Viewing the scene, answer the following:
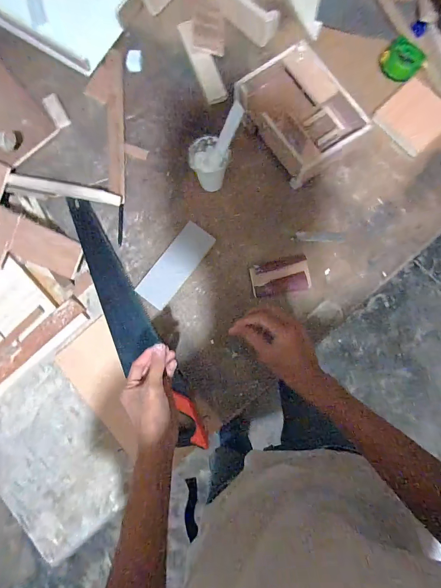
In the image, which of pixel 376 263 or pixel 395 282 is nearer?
pixel 376 263

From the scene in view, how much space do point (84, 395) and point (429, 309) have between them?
149.7 cm

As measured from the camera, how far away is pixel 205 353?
0.581m

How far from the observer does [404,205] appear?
588 mm

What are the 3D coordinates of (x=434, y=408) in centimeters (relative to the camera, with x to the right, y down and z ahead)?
(96.8, 51.9, 139.0)

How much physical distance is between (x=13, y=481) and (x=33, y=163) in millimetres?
637

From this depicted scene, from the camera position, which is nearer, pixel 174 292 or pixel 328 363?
pixel 174 292

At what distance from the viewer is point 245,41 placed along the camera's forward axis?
64.3 centimetres

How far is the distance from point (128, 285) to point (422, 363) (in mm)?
1423

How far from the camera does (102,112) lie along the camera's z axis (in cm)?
62.6

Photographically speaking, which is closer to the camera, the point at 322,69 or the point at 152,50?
the point at 322,69

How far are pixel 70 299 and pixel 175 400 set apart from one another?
29.9 cm

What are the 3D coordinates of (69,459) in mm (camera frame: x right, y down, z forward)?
(-301, 331, 613)

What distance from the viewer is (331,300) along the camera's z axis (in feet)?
1.882

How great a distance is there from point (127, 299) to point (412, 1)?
0.833 m

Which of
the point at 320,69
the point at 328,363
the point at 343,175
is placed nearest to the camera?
the point at 320,69

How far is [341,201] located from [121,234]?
432 mm

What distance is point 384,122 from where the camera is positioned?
610 mm

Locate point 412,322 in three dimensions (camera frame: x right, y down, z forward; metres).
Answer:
(0.898, 0.135, 1.435)

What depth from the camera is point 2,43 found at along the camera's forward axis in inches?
25.45

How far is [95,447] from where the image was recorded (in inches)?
24.33

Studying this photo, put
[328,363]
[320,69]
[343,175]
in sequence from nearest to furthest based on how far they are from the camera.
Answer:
[320,69]
[343,175]
[328,363]

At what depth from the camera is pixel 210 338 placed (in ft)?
1.901
